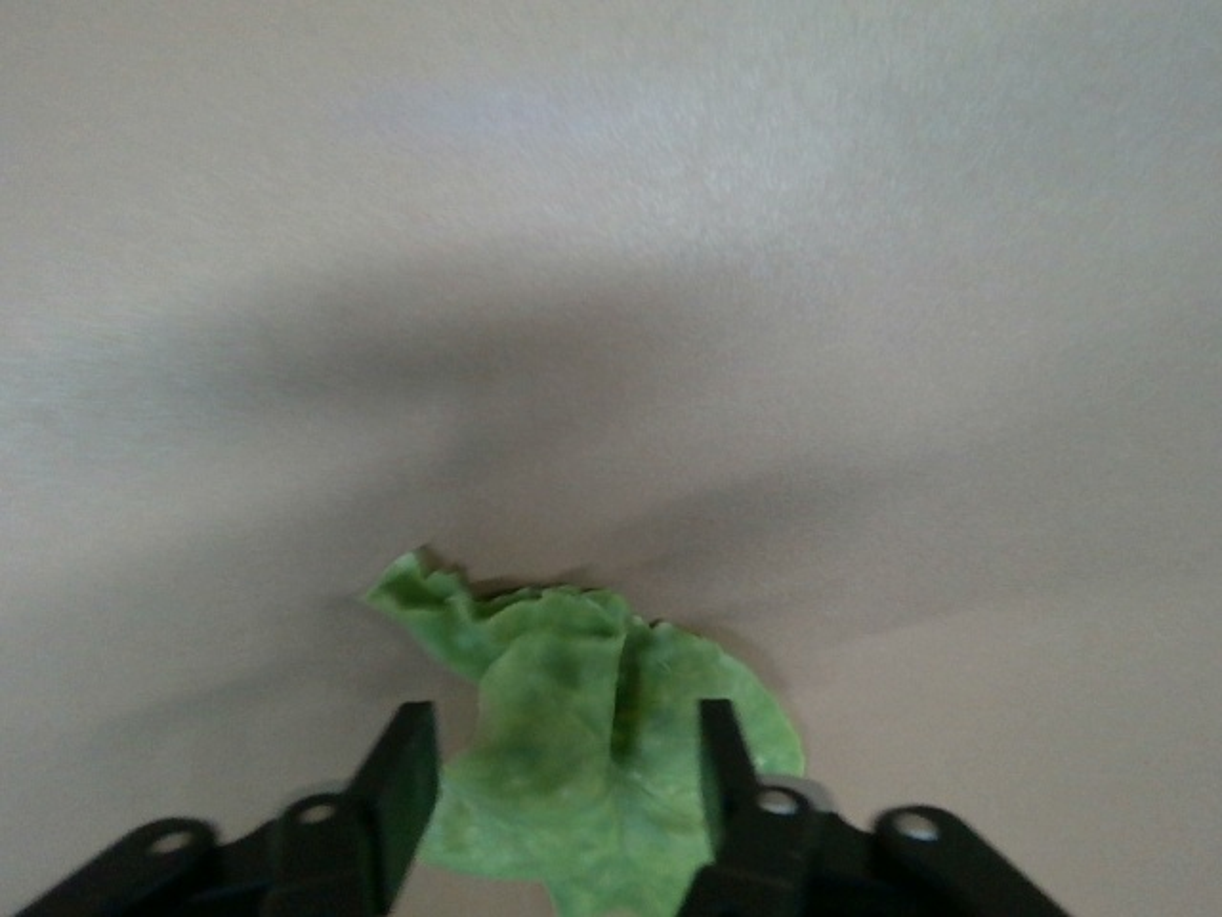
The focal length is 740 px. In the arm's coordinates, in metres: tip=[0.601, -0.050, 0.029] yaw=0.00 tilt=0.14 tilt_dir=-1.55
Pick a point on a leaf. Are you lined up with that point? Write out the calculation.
Leaf: at (569, 793)
Spot straight below the gripper: (567, 730)
Error right in the picture ~ 0.001 m
Error up in the picture ~ -0.008 m
Picture right, in the arm's axes = (cos(yaw), sin(yaw)) = (cos(0.00), sin(0.00)) = (1.000, 0.000)
Picture up, in the arm's axes = (-sin(yaw), cos(yaw)) = (0.000, 1.000)
Move = error right * picture right + error up * picture up = 0.001 * (1.000, 0.000) + (-0.008) * (0.000, 1.000) = (0.001, -0.008) m
Goal = tip + move = (0.601, -0.050) + (0.001, -0.008) = (0.602, -0.058) m
Distance to move = sqrt(0.001**2 + (-0.008)**2) = 0.008 m
Lined up (within 0.02 m)? 0.008 < 0.02, so yes
